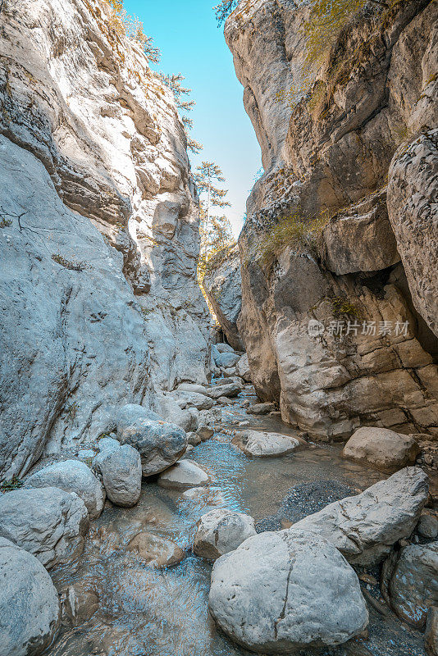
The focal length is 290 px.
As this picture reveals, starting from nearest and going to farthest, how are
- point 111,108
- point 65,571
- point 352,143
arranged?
point 65,571 < point 352,143 < point 111,108

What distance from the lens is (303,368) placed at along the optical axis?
757 cm

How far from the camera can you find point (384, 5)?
5.02m

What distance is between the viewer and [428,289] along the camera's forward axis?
3.73 meters

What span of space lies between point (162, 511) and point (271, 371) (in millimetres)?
6066

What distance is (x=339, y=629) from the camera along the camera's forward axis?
221 centimetres

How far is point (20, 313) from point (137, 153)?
12.5 m

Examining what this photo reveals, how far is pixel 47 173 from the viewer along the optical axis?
24.4ft

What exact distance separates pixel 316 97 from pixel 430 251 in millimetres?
5343

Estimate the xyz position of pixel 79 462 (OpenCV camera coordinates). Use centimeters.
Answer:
(-197, 190, 413)

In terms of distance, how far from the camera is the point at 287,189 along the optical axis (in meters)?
8.47

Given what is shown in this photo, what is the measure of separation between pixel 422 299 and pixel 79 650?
505 cm

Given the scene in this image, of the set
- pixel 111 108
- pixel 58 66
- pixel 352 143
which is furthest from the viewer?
pixel 111 108

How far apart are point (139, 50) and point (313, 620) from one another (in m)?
20.5

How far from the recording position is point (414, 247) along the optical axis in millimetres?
3871

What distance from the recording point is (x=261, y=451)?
20.4 ft

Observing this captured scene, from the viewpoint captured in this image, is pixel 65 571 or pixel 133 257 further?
pixel 133 257

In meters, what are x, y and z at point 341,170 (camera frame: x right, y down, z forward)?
(2.85, -3.67, 6.79)

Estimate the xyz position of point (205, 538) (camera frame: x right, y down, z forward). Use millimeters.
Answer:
(-154, 2401, 3332)

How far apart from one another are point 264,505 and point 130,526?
1.95 m

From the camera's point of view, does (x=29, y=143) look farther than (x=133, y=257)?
No

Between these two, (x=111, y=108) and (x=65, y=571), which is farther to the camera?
(x=111, y=108)

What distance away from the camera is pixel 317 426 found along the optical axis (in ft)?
23.3
